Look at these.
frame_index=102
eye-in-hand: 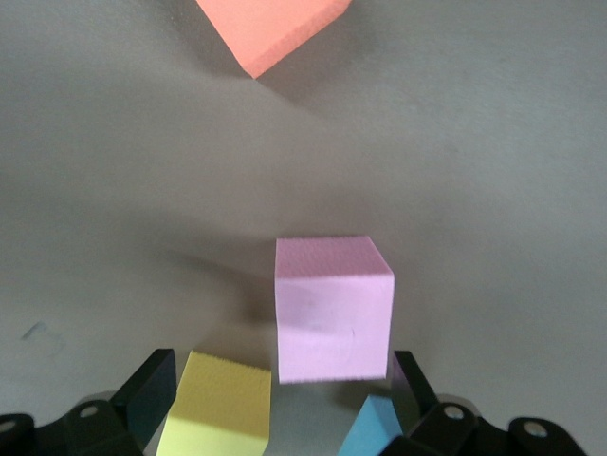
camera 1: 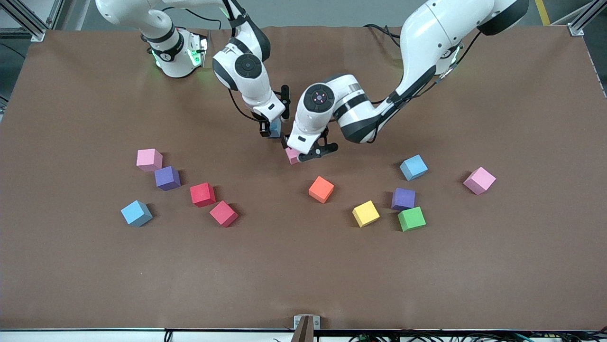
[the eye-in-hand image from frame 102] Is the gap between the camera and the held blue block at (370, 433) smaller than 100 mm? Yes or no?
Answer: No
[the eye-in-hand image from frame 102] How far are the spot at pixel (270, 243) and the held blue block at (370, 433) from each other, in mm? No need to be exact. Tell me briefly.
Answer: About 153 mm.
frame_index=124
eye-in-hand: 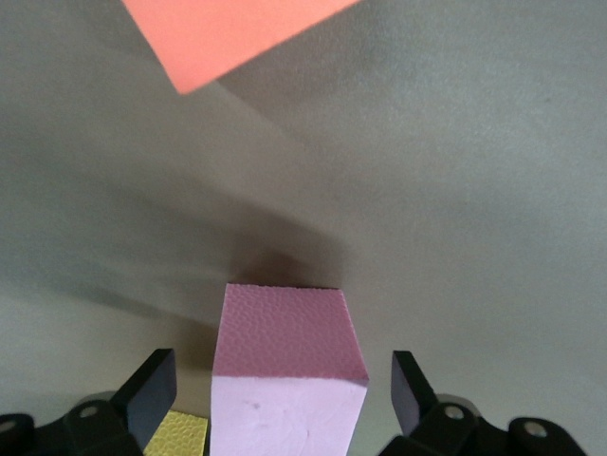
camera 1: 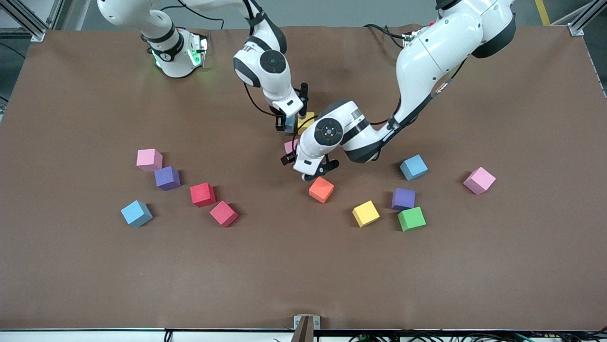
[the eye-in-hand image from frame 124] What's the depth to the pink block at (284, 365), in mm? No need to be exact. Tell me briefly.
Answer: About 141 mm.
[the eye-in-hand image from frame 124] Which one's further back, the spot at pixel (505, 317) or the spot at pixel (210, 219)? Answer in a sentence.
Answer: The spot at pixel (505, 317) is deeper.
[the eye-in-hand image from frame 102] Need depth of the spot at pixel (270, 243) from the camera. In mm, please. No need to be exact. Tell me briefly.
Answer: Roughly 235 mm.
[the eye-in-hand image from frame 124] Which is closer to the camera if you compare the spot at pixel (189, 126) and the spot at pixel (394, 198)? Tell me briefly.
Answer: Closer: the spot at pixel (189, 126)
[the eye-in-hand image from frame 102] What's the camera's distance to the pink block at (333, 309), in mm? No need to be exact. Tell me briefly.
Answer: About 186 mm.
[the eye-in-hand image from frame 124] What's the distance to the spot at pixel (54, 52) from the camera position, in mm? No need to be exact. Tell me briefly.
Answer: Around 131 mm.
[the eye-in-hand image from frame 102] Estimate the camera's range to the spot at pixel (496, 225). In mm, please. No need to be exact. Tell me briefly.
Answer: Estimated at 240 mm.
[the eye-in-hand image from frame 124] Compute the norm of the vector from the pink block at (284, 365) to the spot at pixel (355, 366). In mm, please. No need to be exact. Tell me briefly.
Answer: Just about 28 mm.
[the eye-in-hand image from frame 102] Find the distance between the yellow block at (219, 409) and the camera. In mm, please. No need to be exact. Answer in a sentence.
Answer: I'd estimate 225 mm.
